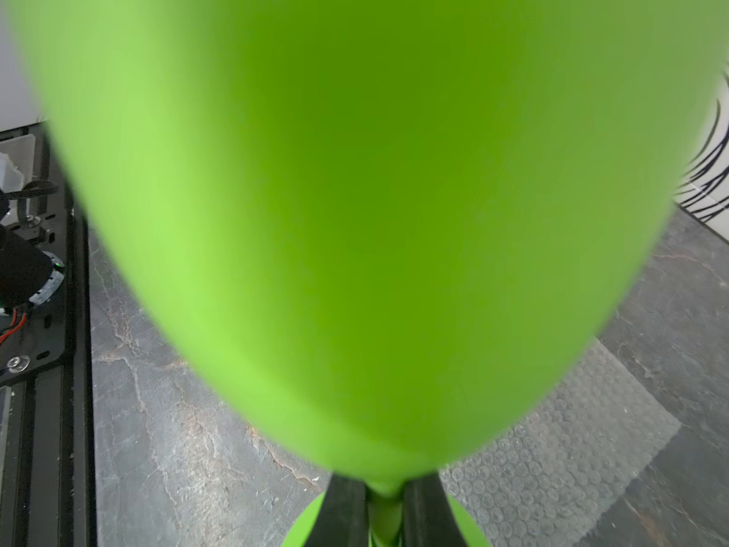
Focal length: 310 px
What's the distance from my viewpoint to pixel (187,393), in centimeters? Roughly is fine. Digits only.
29

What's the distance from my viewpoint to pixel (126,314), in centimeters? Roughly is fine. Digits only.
34

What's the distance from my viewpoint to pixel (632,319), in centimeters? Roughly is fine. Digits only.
31

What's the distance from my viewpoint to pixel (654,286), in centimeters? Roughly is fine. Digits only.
33

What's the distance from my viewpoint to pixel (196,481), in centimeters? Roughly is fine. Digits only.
26

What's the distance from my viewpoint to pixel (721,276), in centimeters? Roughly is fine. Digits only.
34

